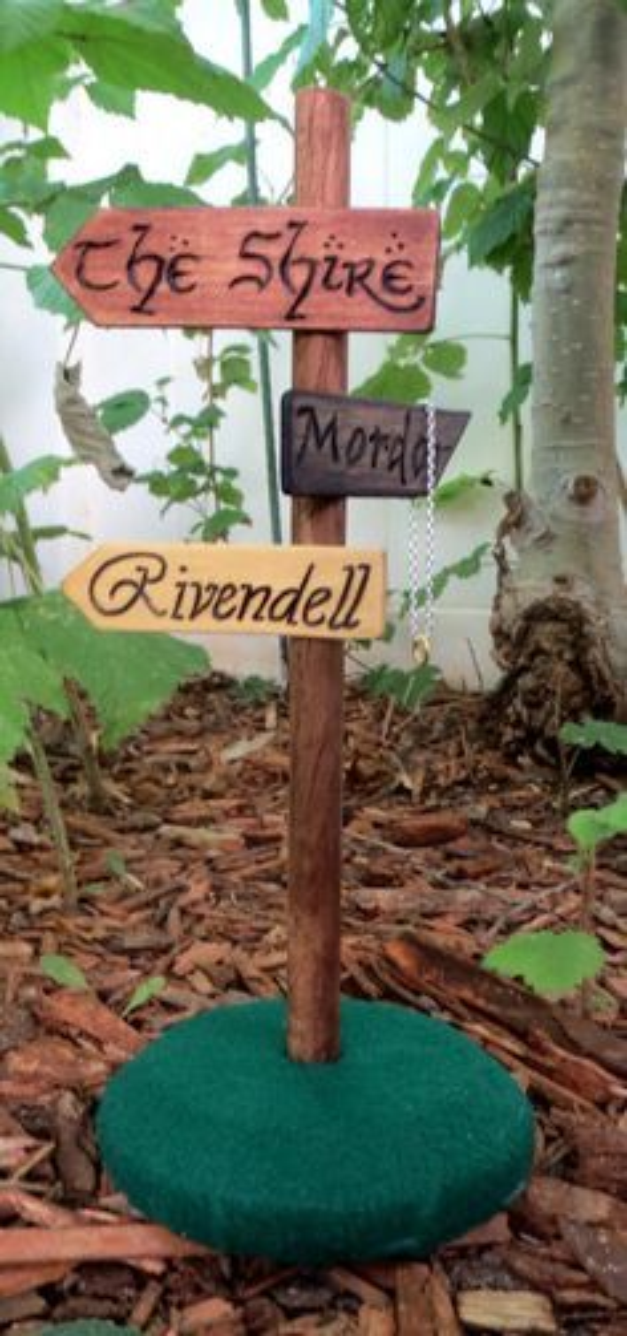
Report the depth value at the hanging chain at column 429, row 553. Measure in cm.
Around 60.8cm.
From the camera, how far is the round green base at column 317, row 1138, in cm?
55.8cm.
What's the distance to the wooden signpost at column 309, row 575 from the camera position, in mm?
547mm or so.
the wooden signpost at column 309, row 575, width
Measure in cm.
Something like 13.7cm.
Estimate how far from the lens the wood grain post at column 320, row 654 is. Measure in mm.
It's roughly 576mm from the lens.
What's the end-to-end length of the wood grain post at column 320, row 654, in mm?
It measures roughly 350mm.
